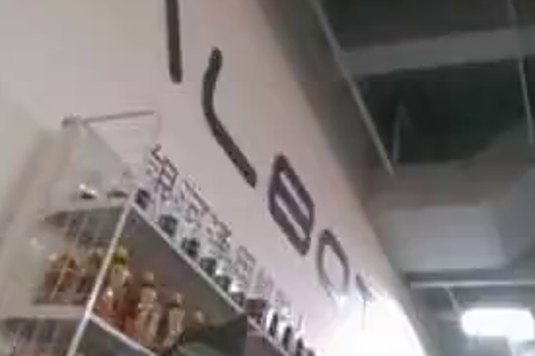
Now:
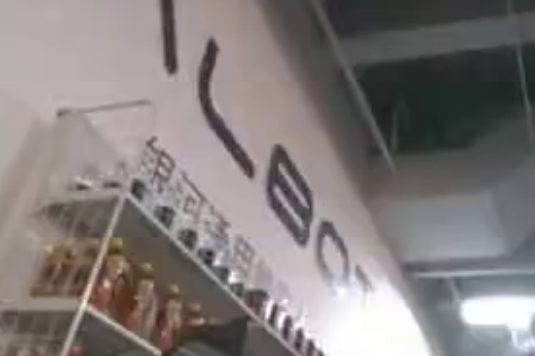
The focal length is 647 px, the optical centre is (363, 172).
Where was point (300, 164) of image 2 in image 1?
[302, 173]
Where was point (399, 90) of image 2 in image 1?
[401, 101]
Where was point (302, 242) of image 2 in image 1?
[303, 251]
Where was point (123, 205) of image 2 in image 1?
[128, 214]
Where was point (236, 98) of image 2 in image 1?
[239, 107]
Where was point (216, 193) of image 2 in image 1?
[219, 202]
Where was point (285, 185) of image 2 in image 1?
[286, 194]
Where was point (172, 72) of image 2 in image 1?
[176, 82]
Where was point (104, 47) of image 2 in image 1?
[109, 56]
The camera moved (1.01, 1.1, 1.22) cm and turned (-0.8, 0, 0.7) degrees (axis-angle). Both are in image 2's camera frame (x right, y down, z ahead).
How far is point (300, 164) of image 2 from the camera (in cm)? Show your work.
In image 1: (302, 173)
Lens distortion: small
Without the rotation = (302, 173) rotated by (0.8, 0, -0.7) degrees = (302, 165)
Disparity in x = 302 − 300 = 2 px, too small to triangulate
Depth ≈ 414.3 cm
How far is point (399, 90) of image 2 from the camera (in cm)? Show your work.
In image 1: (401, 101)
Lens distortion: small
Without the rotation = (401, 101) rotated by (0.8, 0, -0.7) degrees = (400, 91)
Disparity in x = 400 − 399 = 1 px, too small to triangulate
Depth ≈ 532.8 cm
